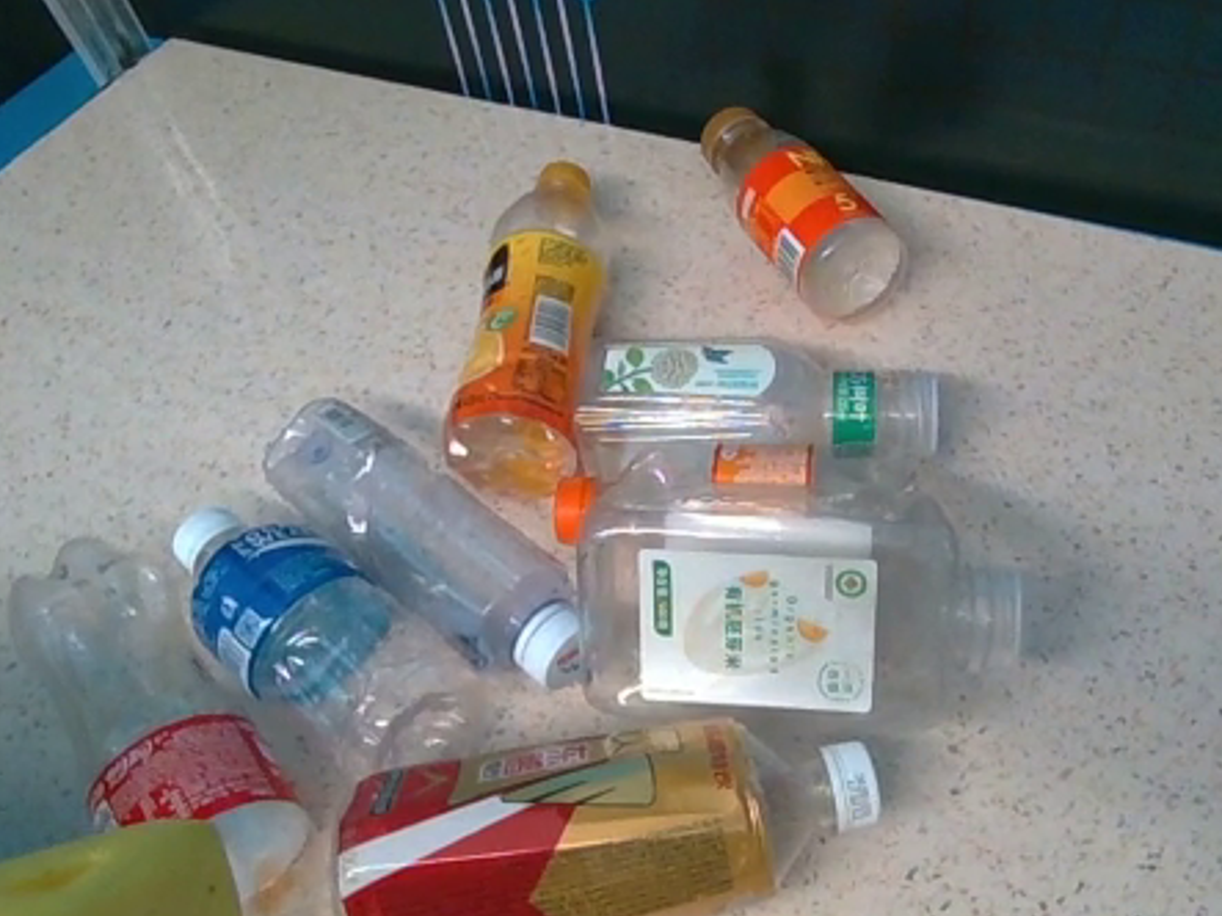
<question>At the same distance, could all of the white cap at (553, 655) be captured in a frame sized to just contain the white-labelled bottle at (417, 531)?
(A) yes
(B) no</question>
<answer>(A)</answer>
<question>Would the white cap at (553, 655) take up more room on the table than the white-labelled bottle at (417, 531)?
(A) no
(B) yes</question>
<answer>(A)</answer>
<question>If a spotlight crossed the photo starting at the right edge, would it light the white-labelled bottle at (417, 531) after or before lighting the centre?
(A) before
(B) after</question>
<answer>(B)</answer>
